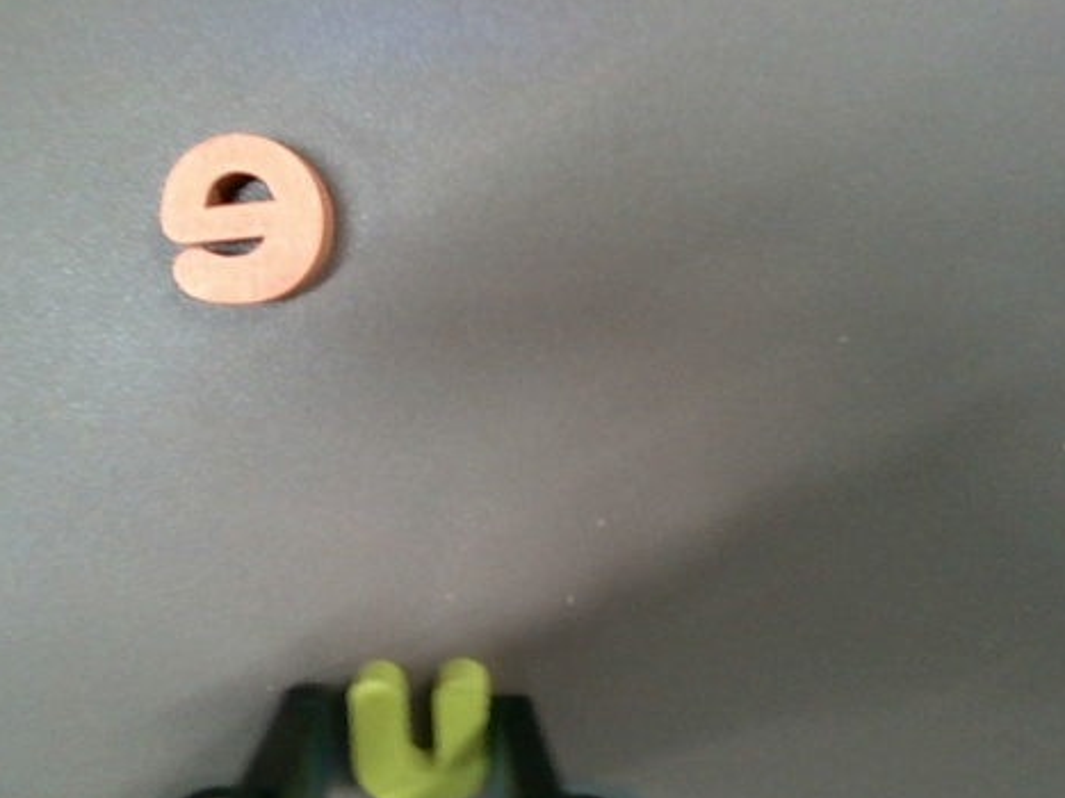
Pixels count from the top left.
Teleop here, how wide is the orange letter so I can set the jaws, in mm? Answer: 27 mm
